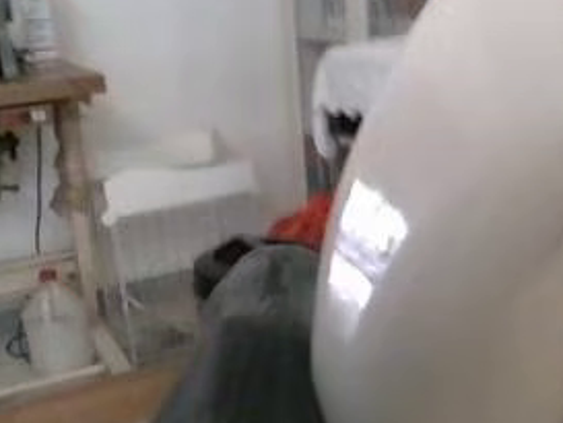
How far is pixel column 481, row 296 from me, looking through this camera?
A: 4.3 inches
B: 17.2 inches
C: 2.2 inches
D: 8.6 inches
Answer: C: 2.2 inches
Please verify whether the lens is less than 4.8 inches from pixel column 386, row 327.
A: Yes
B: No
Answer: A: Yes
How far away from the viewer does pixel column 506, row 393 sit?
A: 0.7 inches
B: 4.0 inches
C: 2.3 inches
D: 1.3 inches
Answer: C: 2.3 inches
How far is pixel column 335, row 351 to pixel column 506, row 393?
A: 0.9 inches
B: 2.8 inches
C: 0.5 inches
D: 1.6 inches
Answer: C: 0.5 inches
